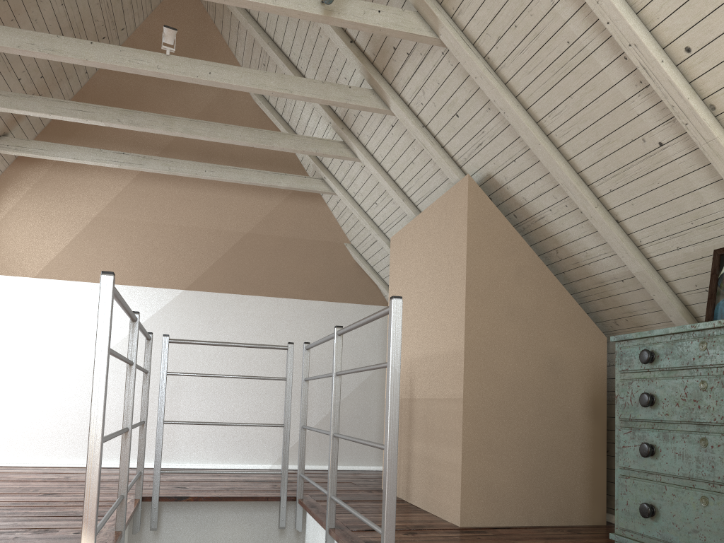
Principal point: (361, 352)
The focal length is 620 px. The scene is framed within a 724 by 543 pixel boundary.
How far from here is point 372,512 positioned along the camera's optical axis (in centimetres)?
292

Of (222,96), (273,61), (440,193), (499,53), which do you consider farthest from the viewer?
(222,96)

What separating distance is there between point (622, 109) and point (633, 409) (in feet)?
3.16

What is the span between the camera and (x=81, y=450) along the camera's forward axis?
4314 mm

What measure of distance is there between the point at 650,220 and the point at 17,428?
404 cm

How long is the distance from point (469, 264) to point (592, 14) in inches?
43.4

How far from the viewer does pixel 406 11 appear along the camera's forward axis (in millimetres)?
2298

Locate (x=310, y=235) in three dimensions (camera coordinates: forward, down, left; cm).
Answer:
(452, -85, 37)

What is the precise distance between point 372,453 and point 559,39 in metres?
3.42

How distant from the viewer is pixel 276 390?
4689mm

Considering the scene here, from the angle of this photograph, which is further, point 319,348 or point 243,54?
point 319,348

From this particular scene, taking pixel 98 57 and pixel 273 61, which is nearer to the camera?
pixel 98 57

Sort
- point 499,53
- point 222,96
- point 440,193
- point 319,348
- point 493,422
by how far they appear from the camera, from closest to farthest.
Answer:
1. point 499,53
2. point 493,422
3. point 440,193
4. point 222,96
5. point 319,348

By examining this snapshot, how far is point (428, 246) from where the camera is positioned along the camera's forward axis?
126 inches

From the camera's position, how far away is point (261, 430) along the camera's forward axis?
464 centimetres

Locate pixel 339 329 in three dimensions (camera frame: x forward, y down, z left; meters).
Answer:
(2.58, -0.09, 0.10)

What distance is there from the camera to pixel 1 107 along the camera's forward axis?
303 centimetres

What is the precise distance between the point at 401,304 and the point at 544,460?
131 centimetres

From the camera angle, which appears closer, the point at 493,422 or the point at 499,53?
the point at 499,53

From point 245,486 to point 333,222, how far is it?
1.99 m

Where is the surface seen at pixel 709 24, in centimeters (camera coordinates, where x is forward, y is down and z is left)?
(161, -85, -90)

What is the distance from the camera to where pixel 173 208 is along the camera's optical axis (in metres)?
4.24

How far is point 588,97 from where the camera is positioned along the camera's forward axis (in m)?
2.06
